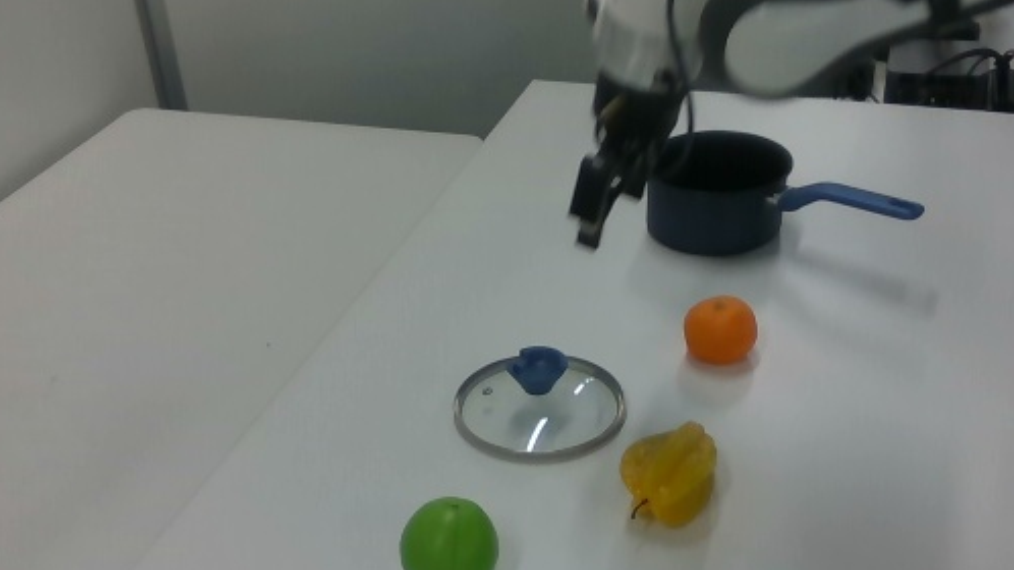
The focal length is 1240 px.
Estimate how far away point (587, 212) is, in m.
1.066
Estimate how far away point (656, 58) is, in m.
0.972
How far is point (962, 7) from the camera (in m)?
0.821
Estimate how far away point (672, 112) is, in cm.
102.9
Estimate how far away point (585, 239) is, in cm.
110.7
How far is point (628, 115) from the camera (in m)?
1.023
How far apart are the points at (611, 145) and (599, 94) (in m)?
0.043
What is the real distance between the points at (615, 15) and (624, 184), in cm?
15.2
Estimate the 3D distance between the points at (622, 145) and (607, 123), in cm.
2.2
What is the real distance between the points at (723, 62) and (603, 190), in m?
0.190
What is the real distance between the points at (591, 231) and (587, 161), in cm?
7.5
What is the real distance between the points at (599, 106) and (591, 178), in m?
0.060
